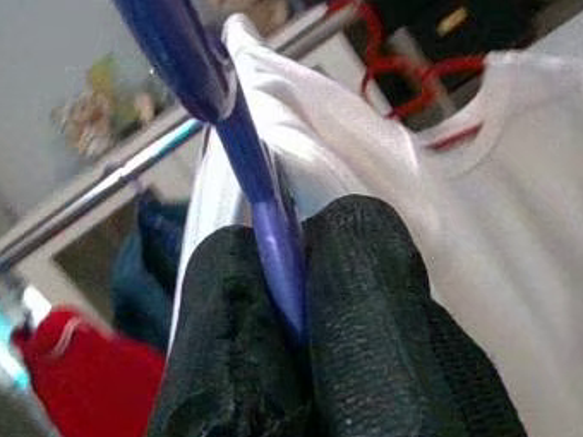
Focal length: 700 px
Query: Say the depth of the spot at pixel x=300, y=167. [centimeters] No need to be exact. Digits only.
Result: 12
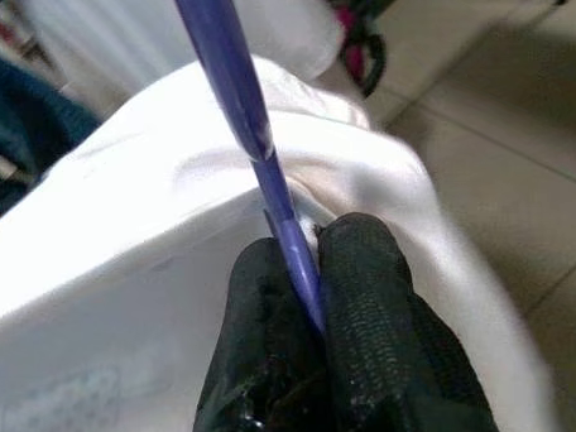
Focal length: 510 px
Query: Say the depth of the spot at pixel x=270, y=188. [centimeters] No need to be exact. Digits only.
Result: 8
